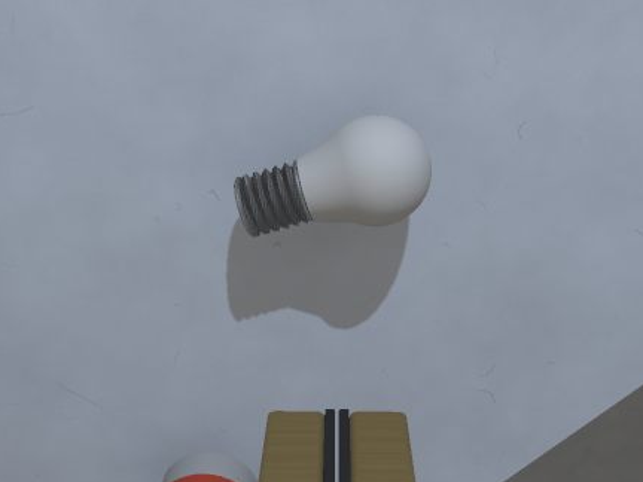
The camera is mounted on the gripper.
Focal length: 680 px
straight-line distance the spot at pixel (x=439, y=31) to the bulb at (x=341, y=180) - 7.3 cm
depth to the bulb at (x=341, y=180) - 24.6 cm
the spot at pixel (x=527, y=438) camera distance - 34.6 cm
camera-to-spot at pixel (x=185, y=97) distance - 27.2 cm
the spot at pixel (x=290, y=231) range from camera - 29.8 cm
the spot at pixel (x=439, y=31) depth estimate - 26.1 cm
